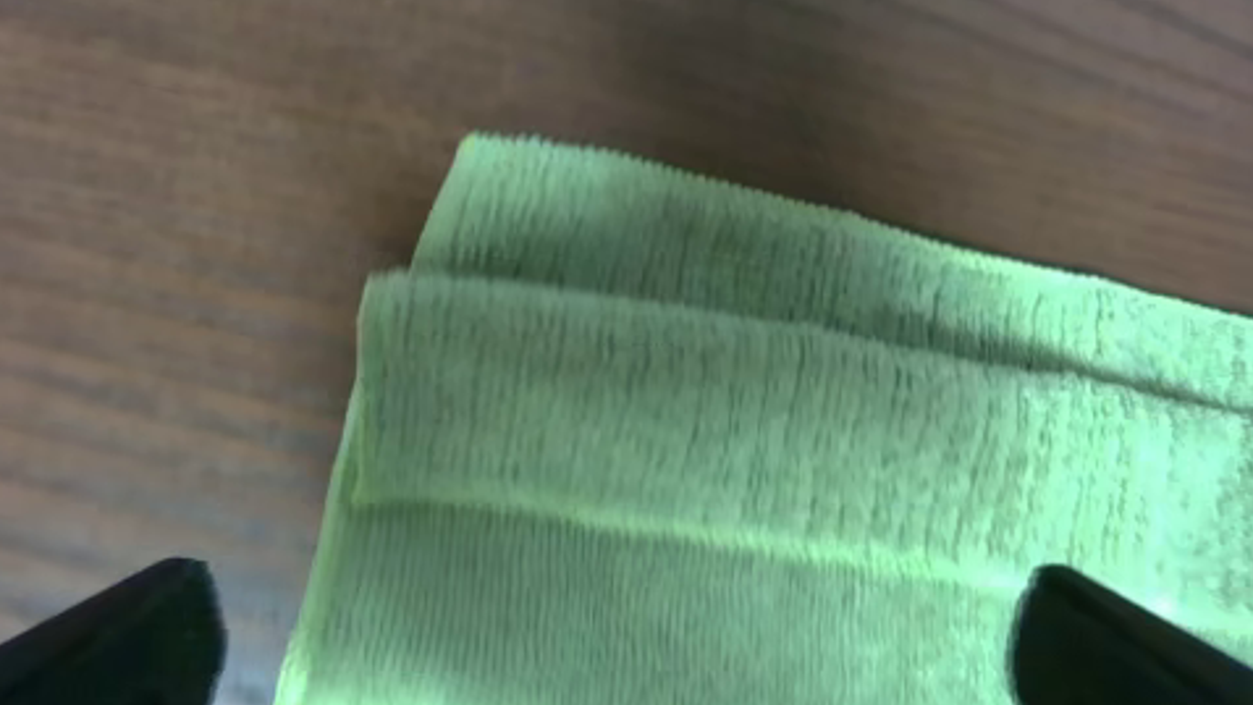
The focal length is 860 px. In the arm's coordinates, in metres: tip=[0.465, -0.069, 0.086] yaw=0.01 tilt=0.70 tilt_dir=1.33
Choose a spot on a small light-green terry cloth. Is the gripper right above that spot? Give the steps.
Small light-green terry cloth: pixel (743, 431)
Spot straight below the gripper: (514, 551)
Error right in the image ≈ 0.050 m
Error up in the image ≈ 0.026 m
Image right, in the arm's axes = (cos(yaw), sin(yaw)) = (cos(0.01), sin(0.01)) = (1.000, 0.010)
Image up, in the arm's axes = (-sin(yaw), cos(yaw)) = (-0.010, 1.000)
Move = error right · image right + error up · image up = 0.050 · (1.000, 0.010) + 0.026 · (-0.010, 1.000) = (0.050, 0.026) m
Goal = tip + move = (0.465, -0.069) + (0.050, 0.026) = (0.515, -0.043) m
Length of the move = √(0.050² + 0.026²) = 0.056 m
Lined up (within 0.02 m)? 0.056 ≥ 0.02, so no
